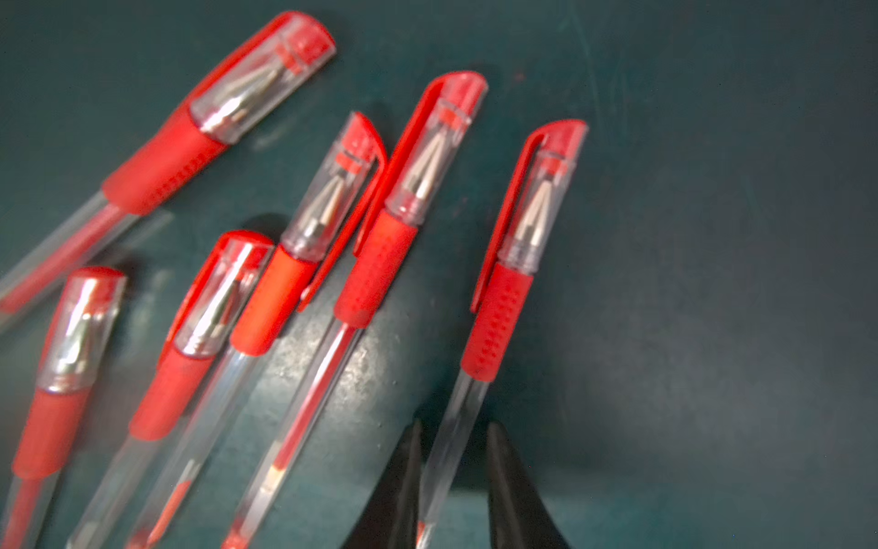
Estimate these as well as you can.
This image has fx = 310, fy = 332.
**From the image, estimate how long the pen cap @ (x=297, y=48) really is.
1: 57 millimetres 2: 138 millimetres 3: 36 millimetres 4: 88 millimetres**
3

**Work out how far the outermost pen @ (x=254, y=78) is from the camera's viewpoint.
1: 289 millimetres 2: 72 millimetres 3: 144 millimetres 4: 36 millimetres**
2

